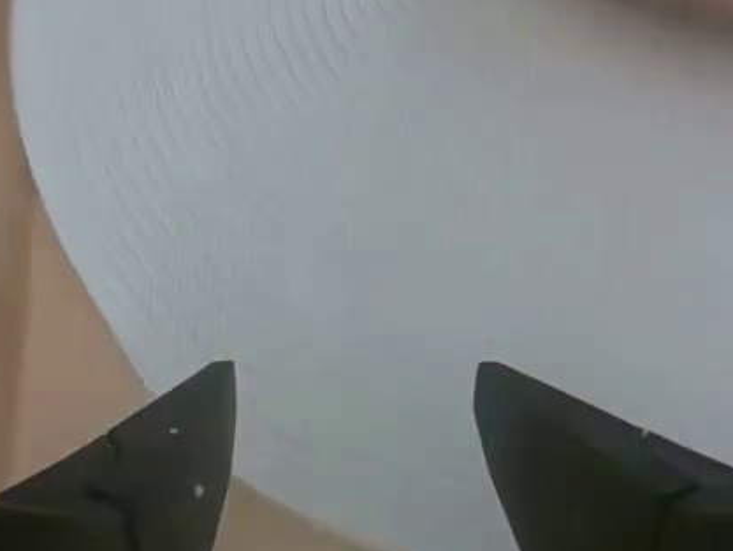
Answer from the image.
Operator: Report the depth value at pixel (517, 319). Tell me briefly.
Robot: 15.9 centimeters.
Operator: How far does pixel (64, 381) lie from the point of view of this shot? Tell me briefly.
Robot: Roughly 15.8 centimeters.
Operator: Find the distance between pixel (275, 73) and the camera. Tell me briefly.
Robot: 17.7 centimeters.
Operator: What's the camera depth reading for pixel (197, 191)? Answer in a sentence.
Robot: Its depth is about 16.7 centimeters.
